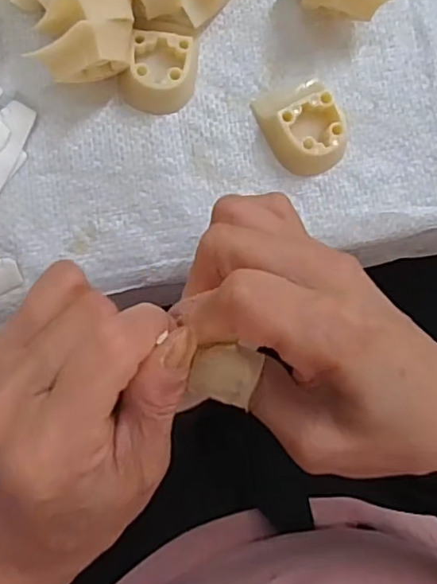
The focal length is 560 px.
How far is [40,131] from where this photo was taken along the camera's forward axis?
0.26m

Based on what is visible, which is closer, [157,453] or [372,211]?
[157,453]

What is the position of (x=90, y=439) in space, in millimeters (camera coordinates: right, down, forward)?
(-38, 42, 172)

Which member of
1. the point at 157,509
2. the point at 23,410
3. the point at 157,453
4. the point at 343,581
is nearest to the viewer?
the point at 23,410

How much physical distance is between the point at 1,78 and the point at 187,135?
0.320ft

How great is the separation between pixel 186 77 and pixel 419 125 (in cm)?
12.4

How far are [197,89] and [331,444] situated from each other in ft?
0.57

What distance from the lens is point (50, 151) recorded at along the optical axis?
0.861 ft

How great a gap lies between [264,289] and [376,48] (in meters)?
0.18

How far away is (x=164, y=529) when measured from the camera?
1.210 feet

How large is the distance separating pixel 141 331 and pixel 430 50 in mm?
223

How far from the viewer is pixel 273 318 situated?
17.6cm

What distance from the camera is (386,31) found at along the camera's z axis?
0.937 feet

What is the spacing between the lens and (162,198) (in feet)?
0.90

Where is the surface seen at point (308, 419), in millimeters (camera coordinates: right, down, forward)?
(29, 41, 200)

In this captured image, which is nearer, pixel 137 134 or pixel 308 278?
pixel 308 278

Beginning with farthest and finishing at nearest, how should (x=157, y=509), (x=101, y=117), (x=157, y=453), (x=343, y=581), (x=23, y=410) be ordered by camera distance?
(x=157, y=509) > (x=343, y=581) > (x=101, y=117) > (x=157, y=453) > (x=23, y=410)

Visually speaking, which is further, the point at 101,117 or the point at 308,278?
the point at 101,117

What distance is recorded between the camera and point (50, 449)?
0.17 m

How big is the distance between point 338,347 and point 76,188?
0.15 m

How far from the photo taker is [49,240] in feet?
0.87

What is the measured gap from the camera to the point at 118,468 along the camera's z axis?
193 mm

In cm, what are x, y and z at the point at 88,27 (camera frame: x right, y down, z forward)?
(-5.5, -11.2, 22.1)
